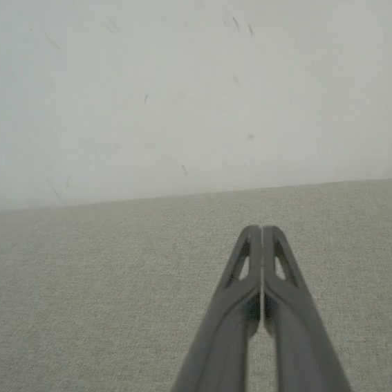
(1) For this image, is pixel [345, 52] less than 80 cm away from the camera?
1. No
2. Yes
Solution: 2
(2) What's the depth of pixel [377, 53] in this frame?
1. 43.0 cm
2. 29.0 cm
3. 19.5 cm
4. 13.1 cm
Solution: 1
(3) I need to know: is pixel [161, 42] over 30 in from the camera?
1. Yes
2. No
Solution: 2
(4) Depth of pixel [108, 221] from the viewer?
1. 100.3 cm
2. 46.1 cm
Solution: 2
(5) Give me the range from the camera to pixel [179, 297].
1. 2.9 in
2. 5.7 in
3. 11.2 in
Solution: 3
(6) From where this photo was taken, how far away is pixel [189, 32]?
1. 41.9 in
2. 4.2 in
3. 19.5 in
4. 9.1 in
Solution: 3
